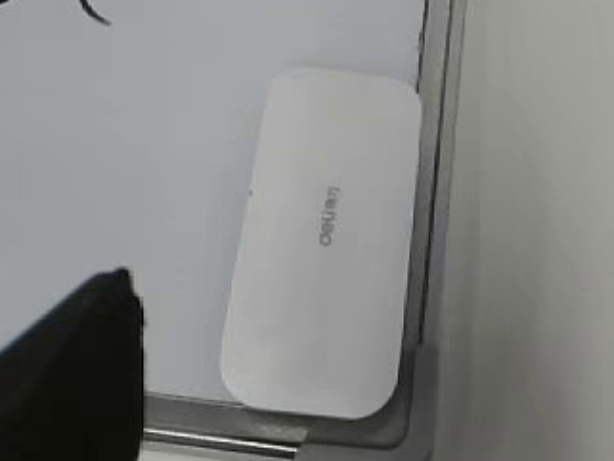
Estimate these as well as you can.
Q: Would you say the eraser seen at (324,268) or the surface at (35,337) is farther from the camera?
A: Looks like the eraser seen at (324,268).
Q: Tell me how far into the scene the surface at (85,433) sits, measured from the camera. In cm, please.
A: 10.4 centimeters or so.
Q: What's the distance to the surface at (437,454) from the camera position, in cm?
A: Its depth is about 34.0 centimeters.
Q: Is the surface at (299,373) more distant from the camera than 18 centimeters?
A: Yes.
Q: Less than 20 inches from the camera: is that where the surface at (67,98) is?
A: Yes.
